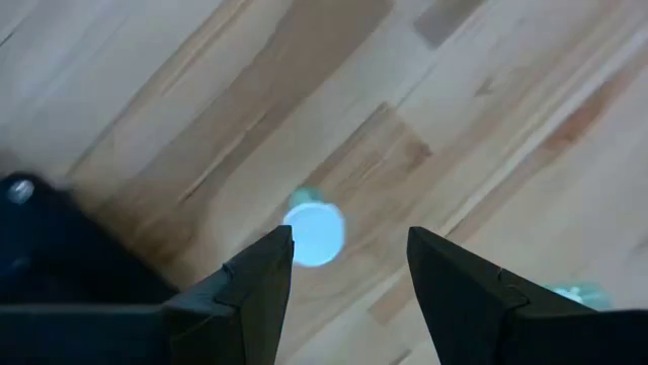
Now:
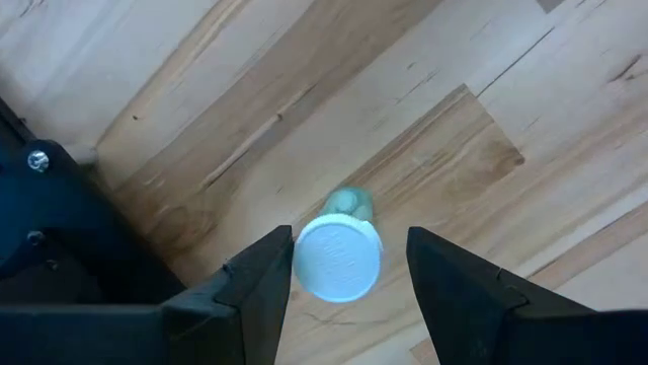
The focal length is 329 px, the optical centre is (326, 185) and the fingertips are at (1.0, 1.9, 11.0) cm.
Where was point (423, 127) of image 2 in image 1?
[360, 135]
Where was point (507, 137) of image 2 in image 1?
[419, 137]
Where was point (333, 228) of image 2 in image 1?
[310, 211]
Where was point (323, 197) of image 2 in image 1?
[284, 199]
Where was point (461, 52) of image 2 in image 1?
[380, 79]
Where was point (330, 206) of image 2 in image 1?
[297, 201]
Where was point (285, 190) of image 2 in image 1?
[254, 195]
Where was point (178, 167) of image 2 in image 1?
[157, 185]
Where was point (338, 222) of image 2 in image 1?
[312, 207]
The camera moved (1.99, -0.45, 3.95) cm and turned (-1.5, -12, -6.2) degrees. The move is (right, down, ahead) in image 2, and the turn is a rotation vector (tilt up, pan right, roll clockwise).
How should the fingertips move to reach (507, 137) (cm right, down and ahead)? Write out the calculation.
Match in image 1: (419, 137)
Lens distortion: small
Without the rotation = (419, 137) rotated by (1.5, 12, 6.2) degrees = (506, 139)
Disparity in y = 139 - 137 = 2 px, too small to triangulate
Estimated depth ≈ 14.7 cm
Right of the camera = (x - centre x) · depth / focal length = (507 - 326) · 14.7 / 329 = 8.1 cm
Down from the camera = (y - centre y) · depth / focal length = (137 - 185) · 14.7 / 329 = -2.1 cm
Offset = (right, down, depth) - fingertips = (8.1, -2.1, 14.7) - (1.0, 1.9, 11.0) = (7.1, -4.0, 3.7) cm
Is that point where the fingertips would close? no
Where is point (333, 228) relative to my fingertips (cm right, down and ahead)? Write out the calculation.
Match in image 1: (310, 211)
Lens distortion: small
Without the rotation = (310, 211) rotated by (1.5, 12, 6.2) degrees = (377, 204)
Disparity in x = 377 - 333 = 44 px
Pixels from centre = 377 - 326 = 51 px
Depth = (focal length · move right - pixels from centre · move ahead) / disparity = (329 · 1.99 - 51 · 3.95) / 44 = (654.71 - 201.45) / 44 = 453.26 / 44 = 10.3 cm
Right of the camera = (x - centre x) · depth / focal length = (333 - 326) · 10.3 / 329 = 0.2 cm
Down from the camera = (y - centre y) · depth / focal length = (228 - 185) · 10.3 / 329 = 1.3 cm
Offset = (right, down, depth) - fingertips = (0.2, 1.3, 10.3) - (1.0, 1.9, 11.0) = (-0.8, -0.6, -0.7) cm
Is that point where the fingertips would close? yes
